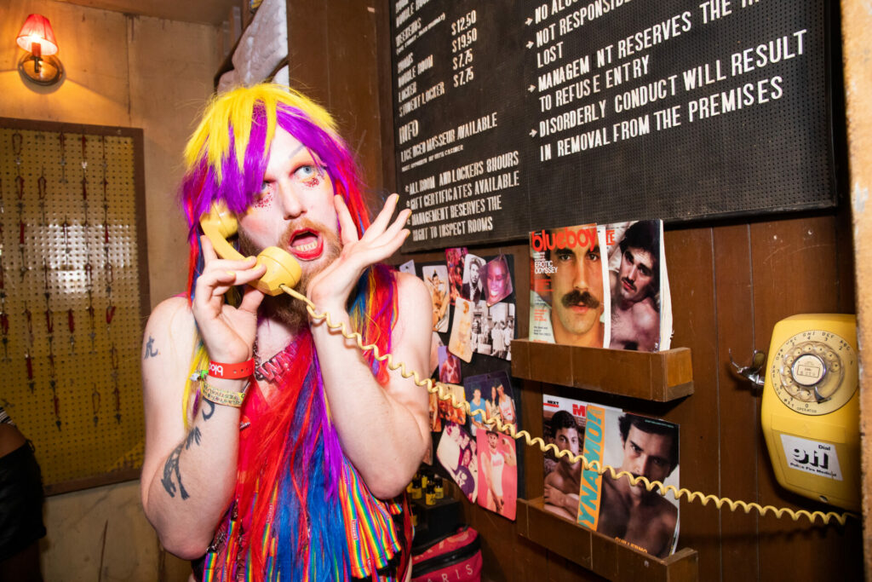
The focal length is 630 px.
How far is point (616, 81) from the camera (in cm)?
87.7
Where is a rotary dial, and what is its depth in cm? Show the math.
Pixel: (814, 372)
Opposite edges: (771, 381), (855, 365)
Span in the image = sqrt((855 - 771)^2 + (381 - 365)^2) = 86 px
True span ≈ 9.0 cm
Depth = focal length * true span / span in the image = 630 * 9.0 / 86 = 65.9 cm
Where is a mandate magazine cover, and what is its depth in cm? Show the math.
Pixel: (619, 493)
Opposite edges: (617, 409), (645, 550)
Span in the image = sqrt((645 - 617)^2 + (550 - 409)^2) = 144 px
True span ≈ 20.7 cm
Depth = focal length * true span / span in the image = 630 * 20.7 / 144 = 90.6 cm
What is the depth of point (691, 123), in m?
0.787
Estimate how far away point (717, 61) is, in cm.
75.6
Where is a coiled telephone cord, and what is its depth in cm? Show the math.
Pixel: (549, 446)
Opposite edges: (283, 289), (841, 524)
Span in the image = sqrt((841 - 283)^2 + (524 - 289)^2) = 605 px
True span ≈ 75.7 cm
Depth = focal length * true span / span in the image = 630 * 75.7 / 605 = 78.8 cm
